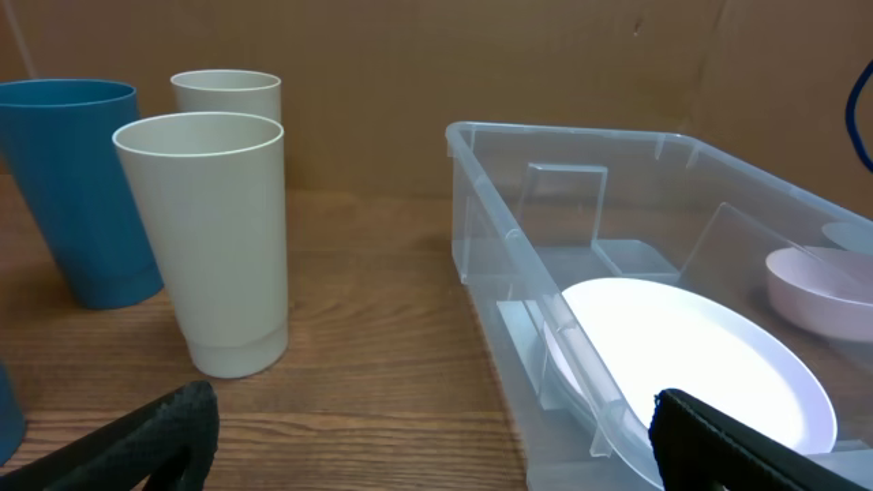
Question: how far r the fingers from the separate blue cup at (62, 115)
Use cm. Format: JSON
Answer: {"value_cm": 32.2}

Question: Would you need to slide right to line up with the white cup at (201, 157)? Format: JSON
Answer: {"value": false}

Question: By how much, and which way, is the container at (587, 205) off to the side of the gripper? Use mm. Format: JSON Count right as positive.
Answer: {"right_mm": 166}

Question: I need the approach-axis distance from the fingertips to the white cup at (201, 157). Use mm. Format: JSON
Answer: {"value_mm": 149}

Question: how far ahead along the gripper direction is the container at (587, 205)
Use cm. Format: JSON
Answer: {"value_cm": 39.4}

